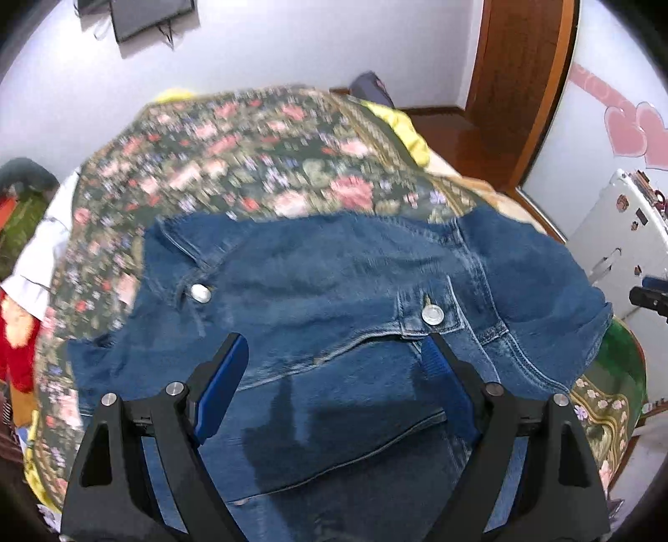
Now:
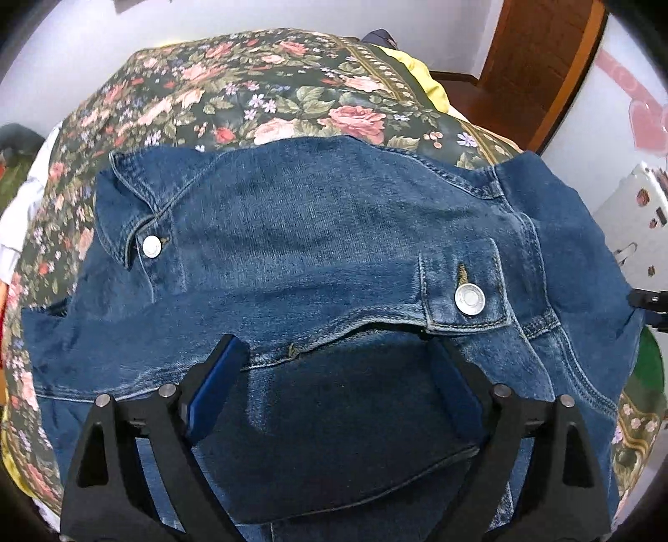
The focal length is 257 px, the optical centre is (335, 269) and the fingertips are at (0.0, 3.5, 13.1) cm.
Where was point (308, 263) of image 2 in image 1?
[324, 303]
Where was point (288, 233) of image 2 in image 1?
[309, 282]
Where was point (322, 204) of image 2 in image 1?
[331, 262]
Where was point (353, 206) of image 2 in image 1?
[352, 262]
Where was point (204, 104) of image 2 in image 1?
[230, 177]
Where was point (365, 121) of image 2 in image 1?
[358, 191]
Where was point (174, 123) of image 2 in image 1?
[206, 192]
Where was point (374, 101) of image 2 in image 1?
[364, 171]
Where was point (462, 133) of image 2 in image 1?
[434, 192]
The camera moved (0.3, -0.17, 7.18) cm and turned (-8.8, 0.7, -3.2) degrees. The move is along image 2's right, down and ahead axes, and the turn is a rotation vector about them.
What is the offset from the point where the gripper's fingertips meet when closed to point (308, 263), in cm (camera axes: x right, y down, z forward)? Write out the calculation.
Same point in image 1: (324, 303)
Lens distortion: small
With the camera's turn undone = (324, 303) rotated by (8.8, -0.7, 3.2) degrees = (320, 263)
Shift in x = 320 − 308 = 12 px
Pixels from centre = 320 − 335 = -15 px
Depth = (focal length × move right − pixels from centre × move ahead) / shift = (257 × 0.3 − (-15) × 7.18) / 12 = (77.1 − (-107.7)) / 12 = 184.8 / 12 = 15.4 cm
Right of the camera = (x − centre x) × depth / focal length = (308 − 335) × 15.4 / 257 = -1.6 cm
Down from the camera = (y − centre y) × depth / focal length = (263 − 269) × 15.4 / 257 = -0.4 cm
Offset = (right, down, depth) − fingertips = (-1.6, -0.4, 15.4) − (0.0, 3.5, 13.1) = (-1.6, -3.9, 2.3) cm
If I closed now, would that point be between the fingertips? no
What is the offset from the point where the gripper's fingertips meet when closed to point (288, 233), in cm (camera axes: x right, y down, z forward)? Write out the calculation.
Same point in image 1: (309, 282)
Lens distortion: small
With the camera's turn undone = (309, 282) rotated by (8.8, -0.7, 3.2) degrees = (306, 241)
Shift in x = 306 − 288 = 18 px
Pixels from centre = 306 − 335 = -29 px
Depth = (focal length × move right − pixels from centre × move ahead) / shift = (257 × 0.3 − (-29) × 7.18) / 18 = (77.1 − (-208.22)) / 18 = 285.32 / 18 = 15.9 cm
Right of the camera = (x − centre x) × depth / focal length = (288 − 335) × 15.9 / 257 = -2.9 cm
Down from the camera = (y − centre y) × depth / focal length = (233 − 269) × 15.9 / 257 = -2.2 cm
Offset = (right, down, depth) − fingertips = (-2.9, -2.2, 15.9) − (0.0, 3.5, 13.1) = (-2.9, -5.7, 2.8) cm
If I closed now, would that point be between the fingertips? no
